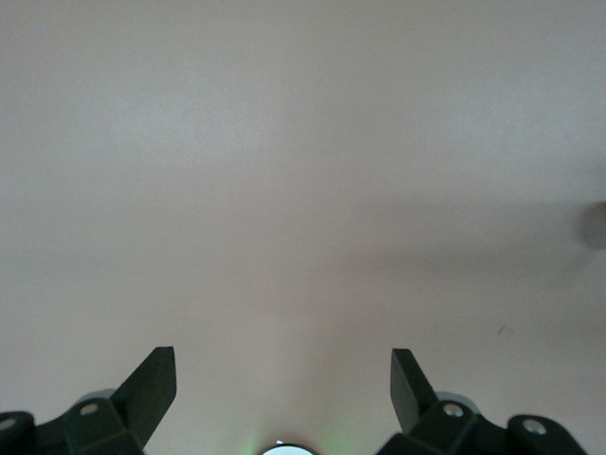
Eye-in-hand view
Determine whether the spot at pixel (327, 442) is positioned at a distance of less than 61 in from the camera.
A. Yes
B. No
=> A
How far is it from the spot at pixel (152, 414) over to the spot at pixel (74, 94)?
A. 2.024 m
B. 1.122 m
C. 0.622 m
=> C
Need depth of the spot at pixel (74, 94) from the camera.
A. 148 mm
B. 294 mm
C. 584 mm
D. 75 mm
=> C
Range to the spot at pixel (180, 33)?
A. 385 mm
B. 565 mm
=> B
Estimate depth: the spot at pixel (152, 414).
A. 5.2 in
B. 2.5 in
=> A
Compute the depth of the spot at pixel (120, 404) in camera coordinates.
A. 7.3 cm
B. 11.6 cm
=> B
